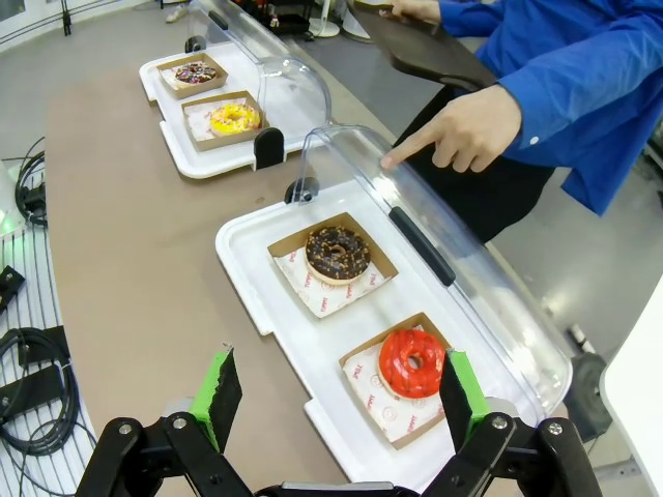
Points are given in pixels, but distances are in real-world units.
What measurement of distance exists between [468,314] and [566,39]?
1.580 ft

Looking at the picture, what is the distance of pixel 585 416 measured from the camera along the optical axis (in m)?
1.010

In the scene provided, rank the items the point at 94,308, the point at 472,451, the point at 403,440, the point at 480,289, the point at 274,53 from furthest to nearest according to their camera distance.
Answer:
the point at 274,53
the point at 94,308
the point at 403,440
the point at 480,289
the point at 472,451

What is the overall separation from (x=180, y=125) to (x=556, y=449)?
0.747 meters

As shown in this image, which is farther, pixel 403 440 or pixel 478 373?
pixel 478 373

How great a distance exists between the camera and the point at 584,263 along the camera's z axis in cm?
195.4

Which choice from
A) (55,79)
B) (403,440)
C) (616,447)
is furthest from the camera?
(55,79)

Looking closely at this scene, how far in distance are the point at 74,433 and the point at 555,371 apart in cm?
68.5

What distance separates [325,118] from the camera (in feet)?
2.171

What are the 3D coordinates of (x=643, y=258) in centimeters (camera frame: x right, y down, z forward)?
(236.8, 1.4, 214.4)

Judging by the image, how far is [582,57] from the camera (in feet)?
1.114

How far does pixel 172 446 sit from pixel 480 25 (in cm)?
77.3

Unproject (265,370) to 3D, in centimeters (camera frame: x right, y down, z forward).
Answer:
(-8.3, 14.3, 45.1)

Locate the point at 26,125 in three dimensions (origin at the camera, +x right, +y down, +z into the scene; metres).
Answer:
(-2.004, -0.858, 1.761)

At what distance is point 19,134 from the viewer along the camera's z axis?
1714 millimetres

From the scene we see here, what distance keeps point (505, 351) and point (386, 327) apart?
20.9cm

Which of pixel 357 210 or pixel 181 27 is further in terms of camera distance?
pixel 181 27

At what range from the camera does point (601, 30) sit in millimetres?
386

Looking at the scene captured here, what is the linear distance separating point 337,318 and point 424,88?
2617 millimetres

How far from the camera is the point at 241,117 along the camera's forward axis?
662 mm

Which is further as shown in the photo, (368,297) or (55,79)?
(55,79)

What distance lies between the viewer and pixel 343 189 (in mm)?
615

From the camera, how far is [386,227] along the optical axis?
0.607m
